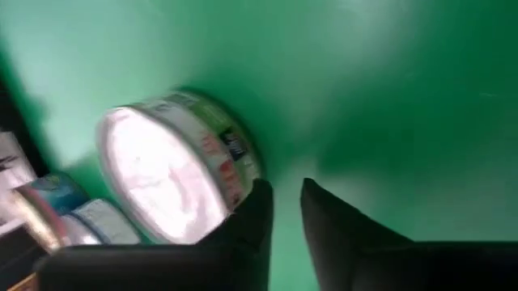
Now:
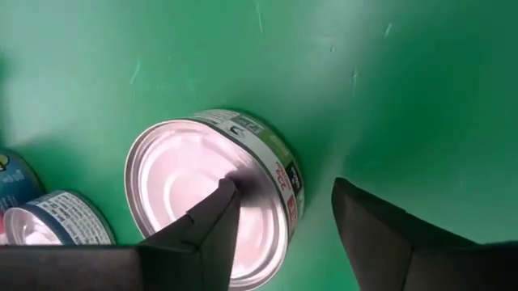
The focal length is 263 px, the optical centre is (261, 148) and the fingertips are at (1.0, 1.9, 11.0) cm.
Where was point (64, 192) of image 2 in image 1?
[96, 199]
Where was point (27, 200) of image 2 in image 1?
[74, 207]
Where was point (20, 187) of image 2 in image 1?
[69, 198]
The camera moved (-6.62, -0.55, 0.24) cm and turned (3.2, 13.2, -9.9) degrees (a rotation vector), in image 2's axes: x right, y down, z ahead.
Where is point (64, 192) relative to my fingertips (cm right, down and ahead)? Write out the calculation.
Match in image 1: (96, 199)
Lens distortion: small
Corrected for the turn = (96, 199) rotated by (-3.2, -13.2, 9.9) degrees = (-17, 185)
Shift in x = -17 − 64 = -81 px
Pixels from centre = -17 − 261 = -278 px
Depth = (focal length × move right − pixels from centre × move ahead) / shift = (263 × (-6.62) − (-278) × 0.24) / (-81) = (-1741.06 − (-66.72)) / (-81) = -1674.34 / (-81) = 20.7 cm
Right of the camera ≈ -15.8 cm
Down from the camera ≈ 3.5 cm
From the fingertips = (right, down, depth) − fingertips = (-15.8, 3.5, 20.7) − (1.0, 1.9, 11.0) = (-16.8, 1.6, 9.7) cm
Would closing now pinch that exact spot? no
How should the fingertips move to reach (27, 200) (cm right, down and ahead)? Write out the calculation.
Match in image 1: (74, 207)
Lens distortion: small
Corrected for the turn = (74, 207) rotated by (-3.2, -13.2, 9.9) degrees = (-53, 191)
Shift in x = -53 − 27 = -80 px
Pixels from centre = -53 − 261 = -314 px
Depth = (focal length × move right − pixels from centre × move ahead) / shift = (263 × (-6.62) − (-314) × 0.24) / (-80) = (-1741.06 − (-75.36)) / (-80) = -1665.7 / (-80) = 20.8 cm
Right of the camera ≈ -18.7 cm
Down from the camera ≈ 4.2 cm
From the fingertips = (right, down, depth) − fingertips = (-18.7, 4.2, 20.8) − (1.0, 1.9, 11.0) = (-19.7, 2.3, 9.8) cm
Would closing now pinch that exact spot? no
